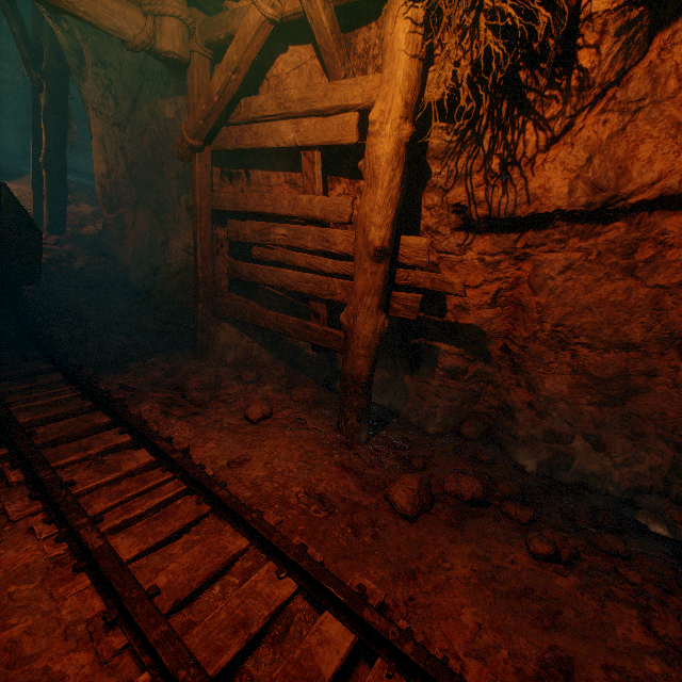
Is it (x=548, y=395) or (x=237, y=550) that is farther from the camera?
(x=548, y=395)

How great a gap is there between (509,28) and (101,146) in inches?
254

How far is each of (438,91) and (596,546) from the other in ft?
11.9

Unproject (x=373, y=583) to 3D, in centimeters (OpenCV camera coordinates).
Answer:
(19, 144, 202)

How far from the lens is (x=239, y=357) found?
15.6 ft

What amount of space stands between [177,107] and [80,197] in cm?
674

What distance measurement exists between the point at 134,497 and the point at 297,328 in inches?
86.2

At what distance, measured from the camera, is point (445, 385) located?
3.82 metres

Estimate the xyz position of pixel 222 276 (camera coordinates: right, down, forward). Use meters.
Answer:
(-1.69, -0.92, 4.85)

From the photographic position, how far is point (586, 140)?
2434 millimetres

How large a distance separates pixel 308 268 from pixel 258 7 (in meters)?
2.29

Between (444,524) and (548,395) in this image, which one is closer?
(444,524)

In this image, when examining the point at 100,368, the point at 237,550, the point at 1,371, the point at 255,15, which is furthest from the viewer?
the point at 100,368

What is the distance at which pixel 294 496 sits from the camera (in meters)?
2.60

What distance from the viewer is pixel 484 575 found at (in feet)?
7.25

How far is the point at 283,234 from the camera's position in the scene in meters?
3.82

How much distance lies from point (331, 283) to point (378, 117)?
4.99 feet

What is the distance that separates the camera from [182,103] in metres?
4.56

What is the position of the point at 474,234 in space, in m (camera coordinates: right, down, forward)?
(1.23, -0.97, 3.13)

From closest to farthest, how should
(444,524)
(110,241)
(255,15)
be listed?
1. (444,524)
2. (255,15)
3. (110,241)

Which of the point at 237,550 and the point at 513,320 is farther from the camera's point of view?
the point at 513,320

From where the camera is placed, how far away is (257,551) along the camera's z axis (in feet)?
7.02

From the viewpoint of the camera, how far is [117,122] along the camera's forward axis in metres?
5.55
